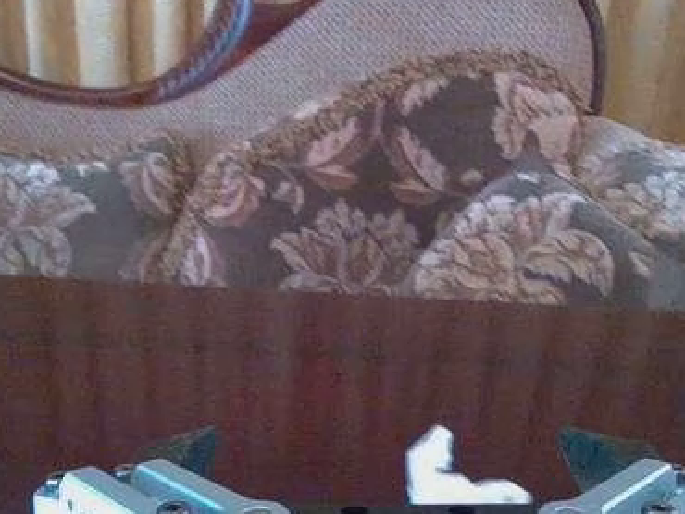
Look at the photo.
the sofa at (382, 196) camera depth: 1.28 meters
distance from camera to the point at (123, 150): 1.40 meters
distance from camera to the point at (171, 124): 1.48 meters
